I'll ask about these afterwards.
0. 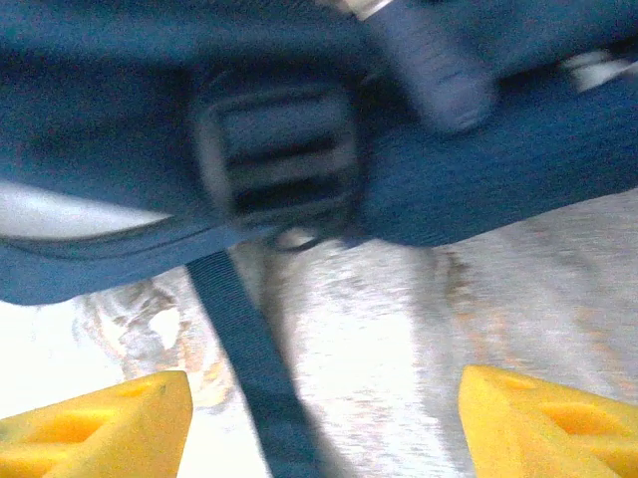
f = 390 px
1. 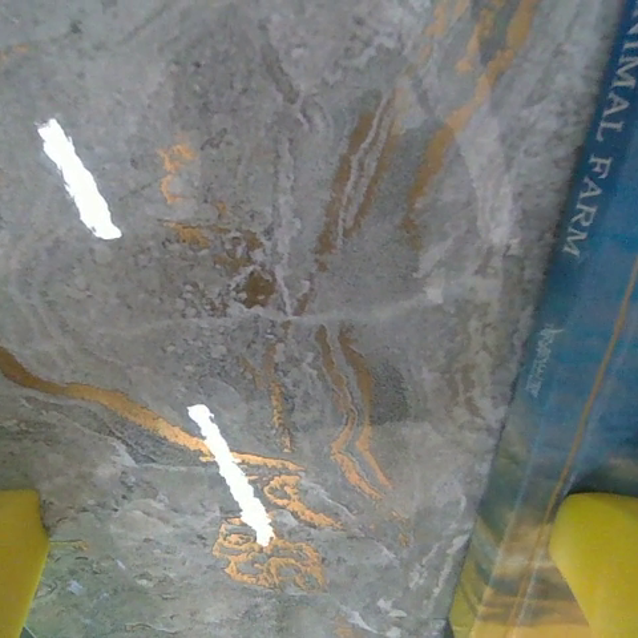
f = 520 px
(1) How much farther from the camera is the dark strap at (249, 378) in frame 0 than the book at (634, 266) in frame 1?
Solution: 11.2 centimetres
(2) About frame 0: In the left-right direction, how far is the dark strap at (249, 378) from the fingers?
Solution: left by 3.5 centimetres
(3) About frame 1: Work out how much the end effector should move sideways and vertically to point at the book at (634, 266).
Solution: right by 4.5 centimetres; up by 4.7 centimetres
